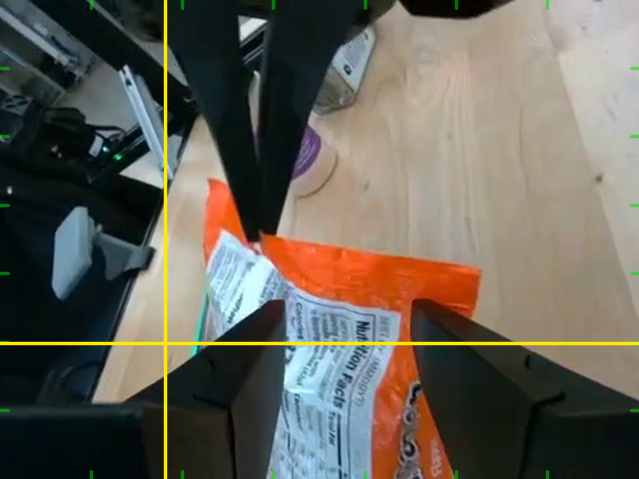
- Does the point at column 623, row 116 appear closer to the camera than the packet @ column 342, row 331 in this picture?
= no
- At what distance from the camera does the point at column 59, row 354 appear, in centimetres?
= 108.3
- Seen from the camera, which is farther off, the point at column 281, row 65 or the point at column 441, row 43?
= point at column 441, row 43
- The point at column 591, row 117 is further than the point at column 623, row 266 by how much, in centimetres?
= 4.2
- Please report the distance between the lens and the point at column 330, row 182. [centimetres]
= 32.2
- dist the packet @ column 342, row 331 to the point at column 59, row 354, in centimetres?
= 121.1
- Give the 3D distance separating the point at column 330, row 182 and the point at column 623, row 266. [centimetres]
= 19.4
